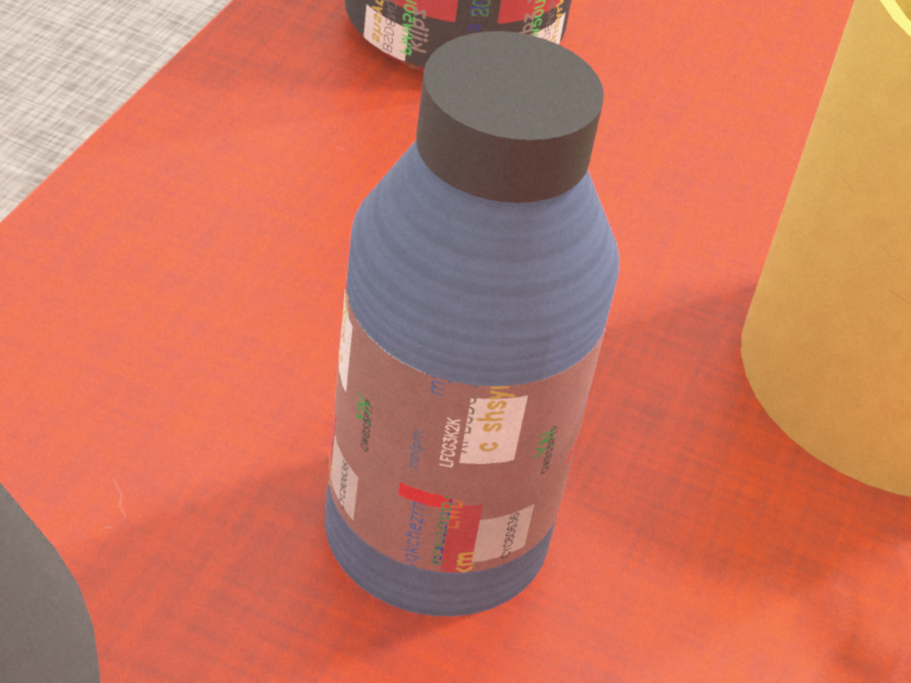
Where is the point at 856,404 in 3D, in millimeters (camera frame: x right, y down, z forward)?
(89, 14, 353)

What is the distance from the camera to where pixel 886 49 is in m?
0.310

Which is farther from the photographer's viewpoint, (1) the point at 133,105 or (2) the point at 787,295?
(1) the point at 133,105

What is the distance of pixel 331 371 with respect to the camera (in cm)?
37.1

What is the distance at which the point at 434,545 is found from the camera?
1.014 ft

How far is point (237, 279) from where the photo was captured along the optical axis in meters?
0.389

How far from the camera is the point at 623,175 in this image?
43.6 centimetres

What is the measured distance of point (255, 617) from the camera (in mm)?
320

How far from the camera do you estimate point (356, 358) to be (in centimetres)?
29.0

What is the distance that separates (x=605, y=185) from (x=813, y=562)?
0.130 metres

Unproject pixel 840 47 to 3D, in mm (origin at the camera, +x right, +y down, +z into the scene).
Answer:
(81, -62, 335)

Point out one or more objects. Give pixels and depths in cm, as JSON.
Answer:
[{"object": "bottle", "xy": [471, 330], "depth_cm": 26.9}]

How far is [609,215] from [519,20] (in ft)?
0.210

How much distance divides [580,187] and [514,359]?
3.2cm

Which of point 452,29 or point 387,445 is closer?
point 387,445

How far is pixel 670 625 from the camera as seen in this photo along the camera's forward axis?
33.0cm

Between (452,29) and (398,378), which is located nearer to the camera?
(398,378)

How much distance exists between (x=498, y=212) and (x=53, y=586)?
0.439 ft
